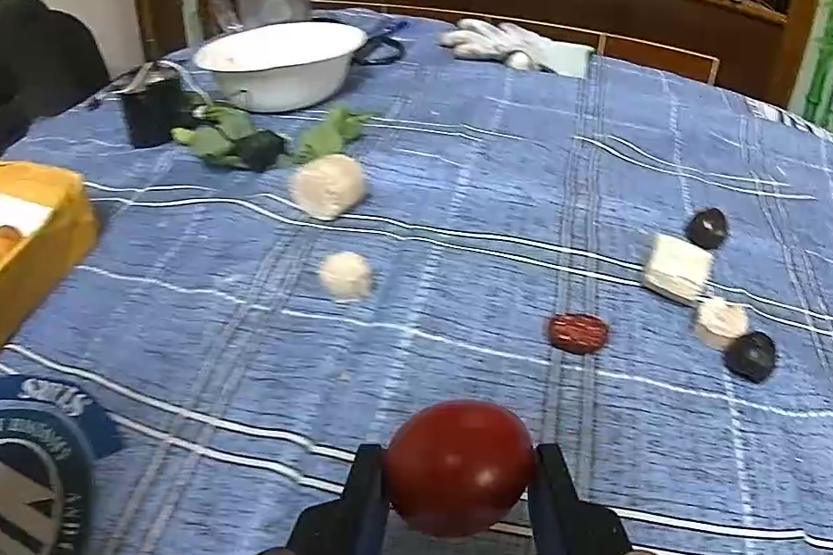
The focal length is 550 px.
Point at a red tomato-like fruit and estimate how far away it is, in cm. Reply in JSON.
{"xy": [458, 461], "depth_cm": 10.3}
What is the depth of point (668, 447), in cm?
20.0
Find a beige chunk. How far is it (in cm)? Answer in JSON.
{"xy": [329, 184], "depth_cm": 27.9}
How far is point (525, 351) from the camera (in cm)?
23.3
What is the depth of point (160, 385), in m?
0.207
